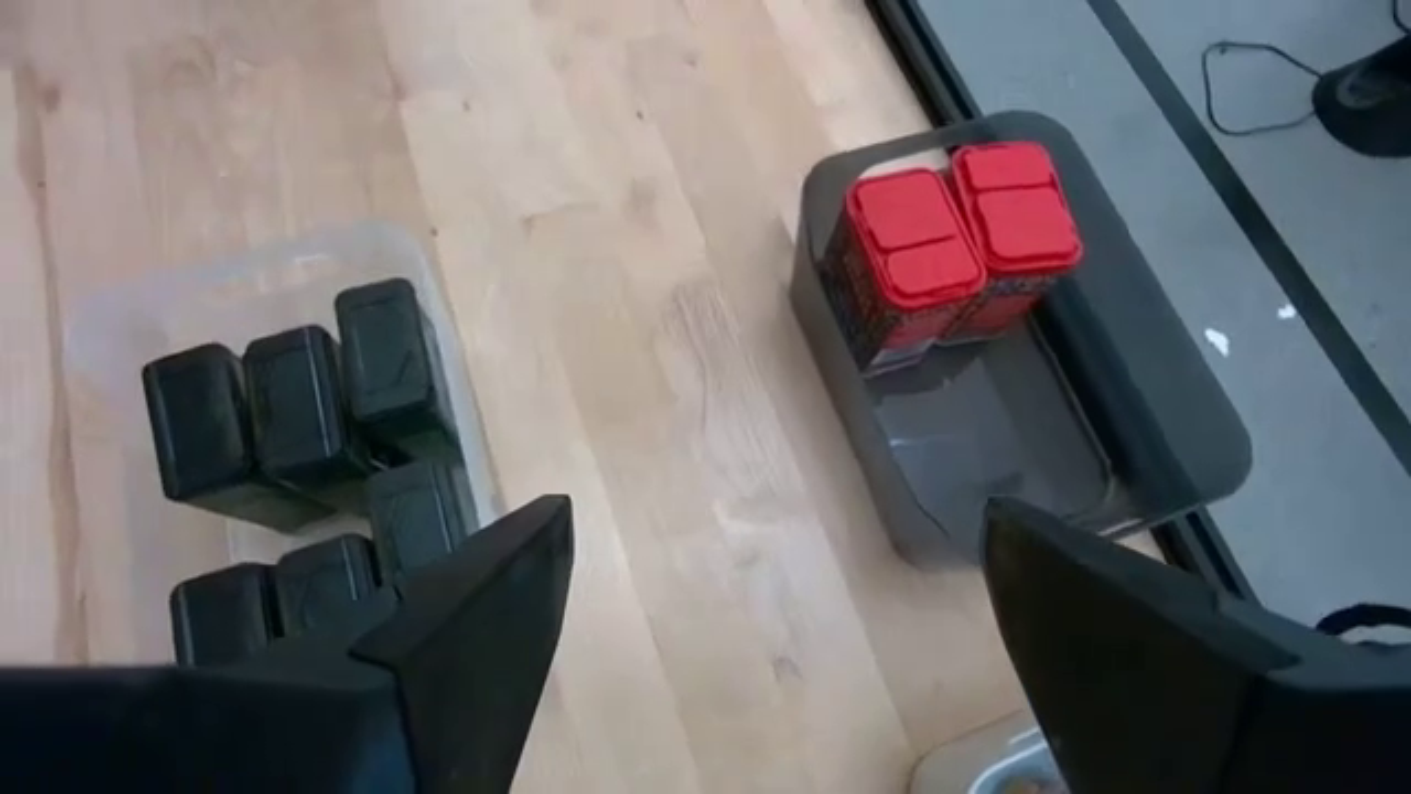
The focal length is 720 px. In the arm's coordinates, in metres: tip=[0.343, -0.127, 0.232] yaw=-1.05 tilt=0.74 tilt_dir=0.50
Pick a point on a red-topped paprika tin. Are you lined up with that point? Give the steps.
Red-topped paprika tin: at (905, 272)
Going straight down, the gripper lands at: (722, 631)
Offset right in the image ≈ 0.073 m
Offset up in the image ≈ 0.138 m
Image right, in the arm's axes = (cos(yaw), sin(yaw)) = (cos(-1.05), sin(-1.05)) = (0.498, -0.867)
Image up, in the arm's axes = (-sin(yaw), cos(yaw)) = (0.867, 0.498)
Move = offset right × image right + offset up × image up = 0.073 × (0.498, -0.867) + 0.138 × (0.867, 0.498) = (0.156, 0.005) m
Target = tip + move = (0.343, -0.127) + (0.156, 0.005) = (0.499, -0.122) m
Distance to move = √(0.156² + 0.005²) = 0.156 m
Lined up (within 0.02 m)? 0.156 ≥ 0.02, so no
